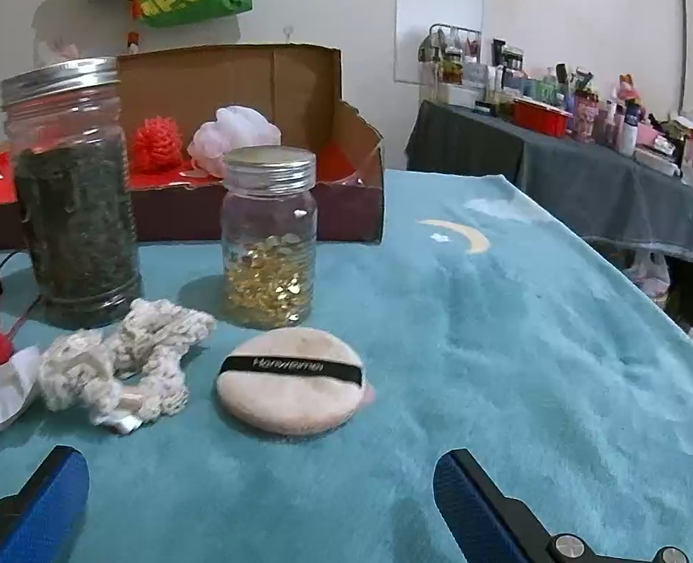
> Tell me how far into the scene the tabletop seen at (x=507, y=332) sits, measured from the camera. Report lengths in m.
0.214
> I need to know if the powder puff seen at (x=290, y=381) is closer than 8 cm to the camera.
No
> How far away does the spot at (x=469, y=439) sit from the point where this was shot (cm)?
14.7
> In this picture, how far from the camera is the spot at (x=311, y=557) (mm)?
101
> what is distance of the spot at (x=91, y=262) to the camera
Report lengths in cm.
17.2
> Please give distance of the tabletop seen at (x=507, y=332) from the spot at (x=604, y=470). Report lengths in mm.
92
